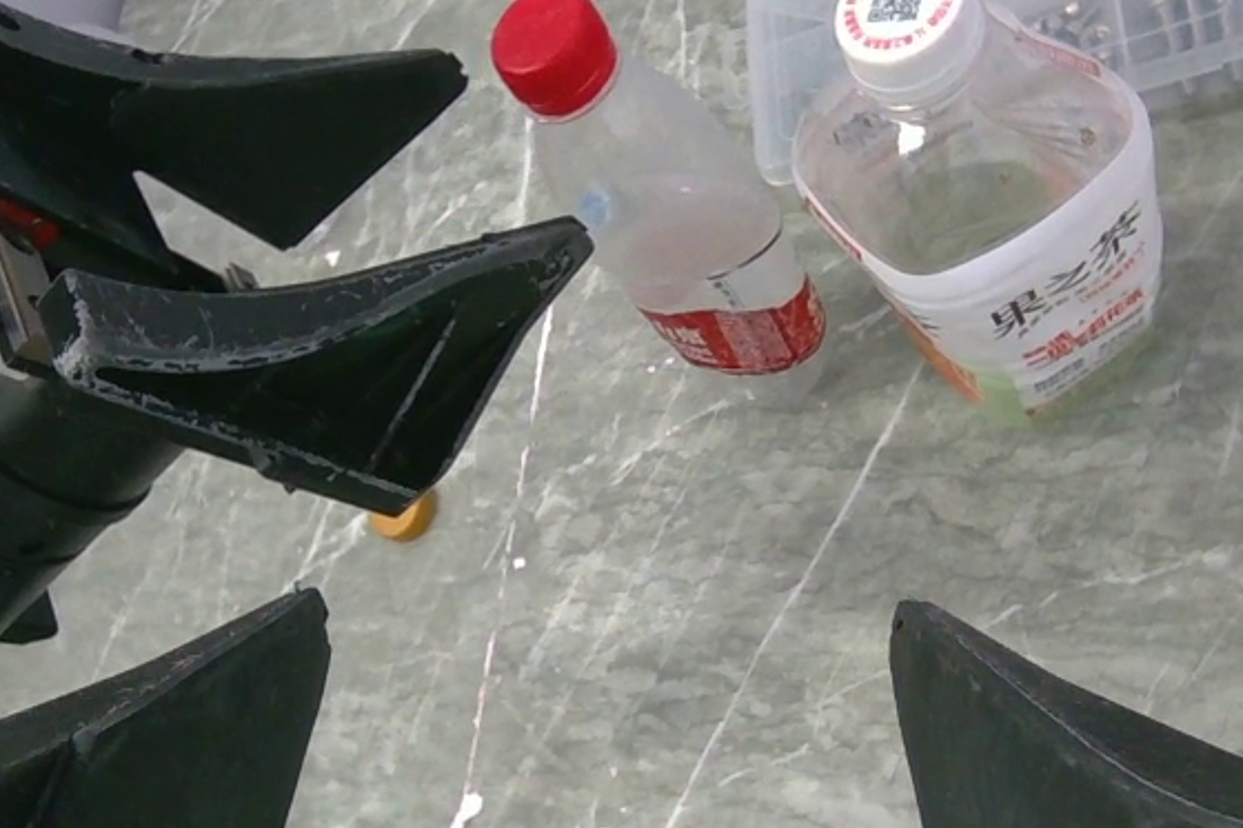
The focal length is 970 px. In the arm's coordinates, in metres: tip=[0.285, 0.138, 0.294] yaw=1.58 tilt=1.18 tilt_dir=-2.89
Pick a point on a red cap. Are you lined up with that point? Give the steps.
Red cap: pixel (556, 52)
Where the gripper would land if lowered vertically: (980, 685)
Offset right in the picture: about -0.051 m
Offset up in the picture: about 0.157 m
Picture right, in the arm's axes = (cos(yaw), sin(yaw)) = (cos(1.58), sin(1.58)) = (-0.009, 1.000)
Picture up, in the arm's axes = (-sin(yaw), cos(yaw)) = (-1.000, -0.009)
Move = offset right * picture right + offset up * picture up = -0.051 * (-0.009, 1.000) + 0.157 * (-1.000, -0.009) = (-0.157, -0.052) m
Target = tip + move = (0.285, 0.138) + (-0.157, -0.052) = (0.128, 0.086) m
Distance to move = sqrt((-0.157)^2 + (-0.052)^2) = 0.165 m
Lined up (within 0.02 m)? 0.165 >= 0.02, so no
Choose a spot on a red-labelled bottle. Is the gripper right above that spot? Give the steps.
Red-labelled bottle: pixel (647, 165)
Where the gripper would land if lowered vertically: (980, 685)
Offset right in the picture: about -0.050 m
Offset up in the picture: about 0.149 m
Picture right, in the arm's axes = (cos(yaw), sin(yaw)) = (cos(1.58), sin(1.58)) = (-0.009, 1.000)
Picture up, in the arm's axes = (-sin(yaw), cos(yaw)) = (-1.000, -0.009)
Move = offset right * picture right + offset up * picture up = -0.050 * (-0.009, 1.000) + 0.149 * (-1.000, -0.009) = (-0.149, -0.051) m
Target = tip + move = (0.285, 0.138) + (-0.149, -0.051) = (0.136, 0.087) m
Distance to move = sqrt((-0.149)^2 + (-0.051)^2) = 0.157 m
Lined up (within 0.02 m)? 0.157 >= 0.02, so no
